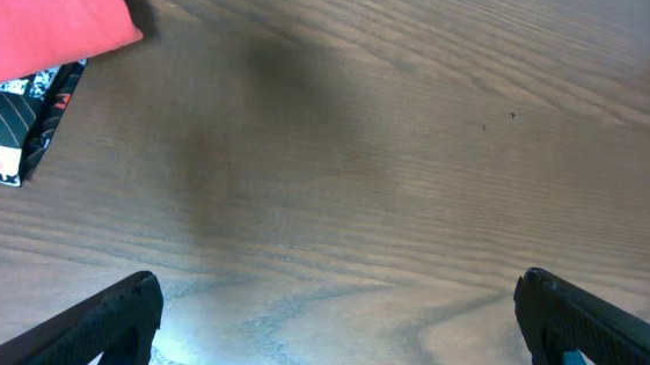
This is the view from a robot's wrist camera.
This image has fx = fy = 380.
Please say whether the red garment located at <48, 12> lies to the right of the robot's hand.
No.

how far is the red garment located at <48, 12> in front of gripper along the direction its pointing
Use cm.
14.0 cm.

